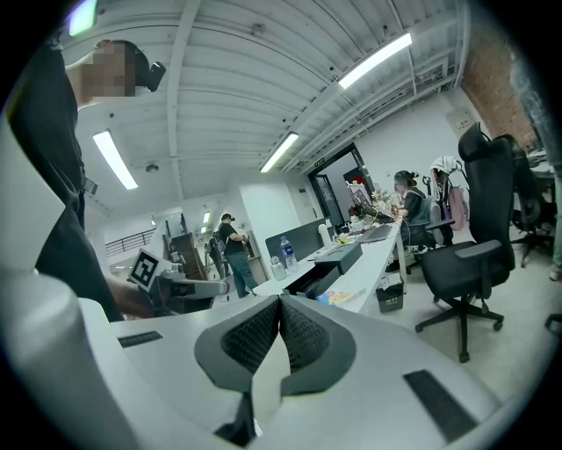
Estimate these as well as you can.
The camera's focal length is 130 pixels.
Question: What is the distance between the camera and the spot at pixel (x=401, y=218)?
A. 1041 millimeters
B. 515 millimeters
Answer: A. 1041 millimeters

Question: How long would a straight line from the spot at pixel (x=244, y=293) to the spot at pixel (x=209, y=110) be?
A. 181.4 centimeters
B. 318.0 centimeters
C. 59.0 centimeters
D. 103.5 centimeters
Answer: B. 318.0 centimeters

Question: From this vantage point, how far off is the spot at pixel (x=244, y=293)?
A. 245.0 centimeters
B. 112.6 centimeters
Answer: A. 245.0 centimeters

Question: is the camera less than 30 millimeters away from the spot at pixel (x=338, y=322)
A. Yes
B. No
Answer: B. No

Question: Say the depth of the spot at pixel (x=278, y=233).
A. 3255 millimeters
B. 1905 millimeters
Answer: A. 3255 millimeters

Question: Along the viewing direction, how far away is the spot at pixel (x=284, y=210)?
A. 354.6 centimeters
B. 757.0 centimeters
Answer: A. 354.6 centimeters

